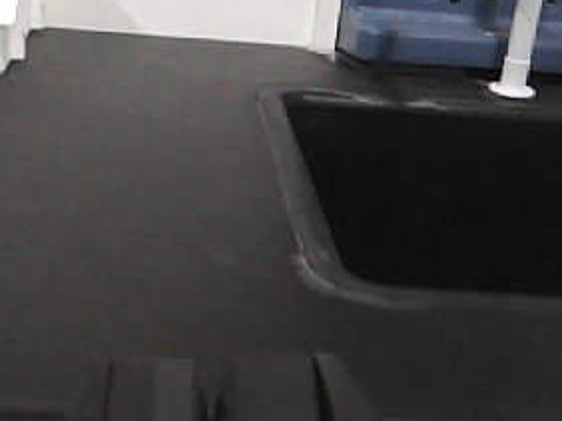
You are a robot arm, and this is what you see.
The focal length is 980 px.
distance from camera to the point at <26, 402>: 44 centimetres
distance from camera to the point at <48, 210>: 63 centimetres
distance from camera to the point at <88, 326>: 51 centimetres
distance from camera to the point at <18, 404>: 44 centimetres
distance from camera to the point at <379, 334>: 54 centimetres
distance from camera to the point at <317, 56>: 110 centimetres
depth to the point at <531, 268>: 103 centimetres
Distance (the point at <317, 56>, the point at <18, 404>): 72 centimetres
